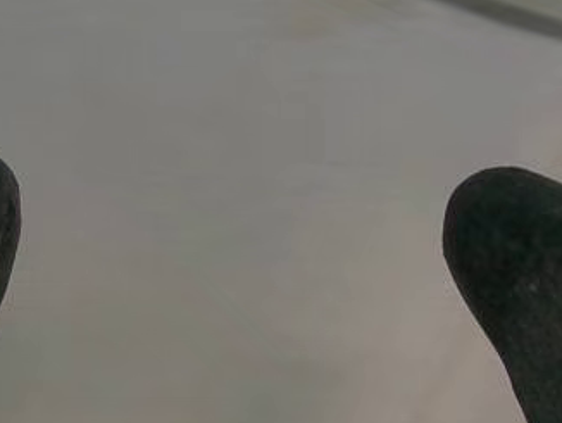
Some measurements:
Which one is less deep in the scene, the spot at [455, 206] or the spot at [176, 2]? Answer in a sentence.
Between the spot at [455, 206] and the spot at [176, 2], the one that comes first in depth is the spot at [455, 206].
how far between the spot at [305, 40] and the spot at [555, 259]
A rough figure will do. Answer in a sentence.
The spot at [555, 259] lies at a distance from the spot at [305, 40] of about 369 mm.
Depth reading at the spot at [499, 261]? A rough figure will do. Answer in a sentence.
Seen from the camera, the spot at [499, 261] lies at a depth of 96 mm.
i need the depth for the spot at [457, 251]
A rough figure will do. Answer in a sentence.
The distance from the camera to the spot at [457, 251] is 106 mm.
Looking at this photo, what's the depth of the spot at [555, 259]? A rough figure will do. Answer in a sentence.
In this image, the depth of the spot at [555, 259] is roughly 84 mm.
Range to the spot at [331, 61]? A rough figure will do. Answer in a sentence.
Along the camera's viewing axis, the spot at [331, 61] is 447 mm out.
